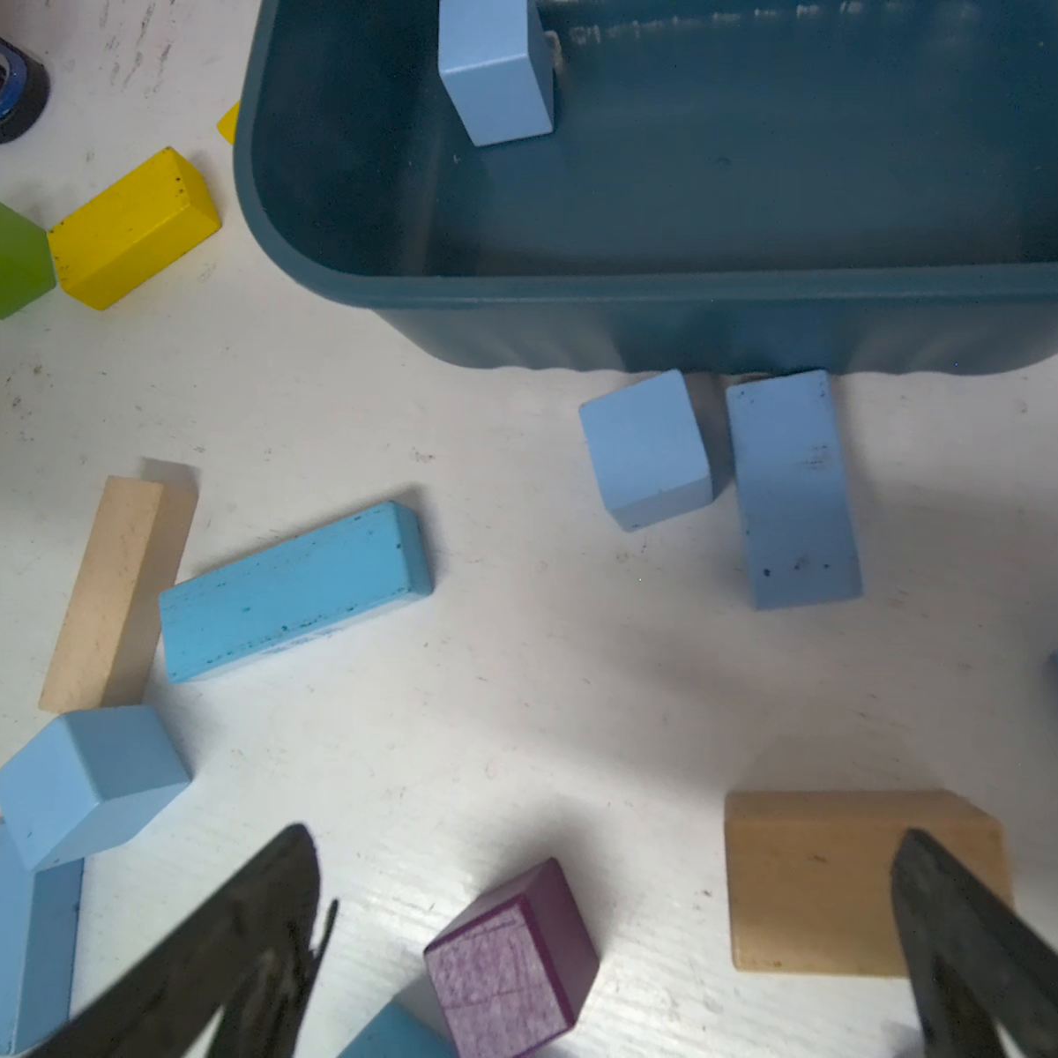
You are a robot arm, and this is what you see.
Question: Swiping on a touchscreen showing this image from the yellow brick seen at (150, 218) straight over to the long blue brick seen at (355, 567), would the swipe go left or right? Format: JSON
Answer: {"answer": "right"}

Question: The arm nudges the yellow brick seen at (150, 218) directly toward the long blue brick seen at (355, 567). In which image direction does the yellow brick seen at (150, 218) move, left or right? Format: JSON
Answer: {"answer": "right"}

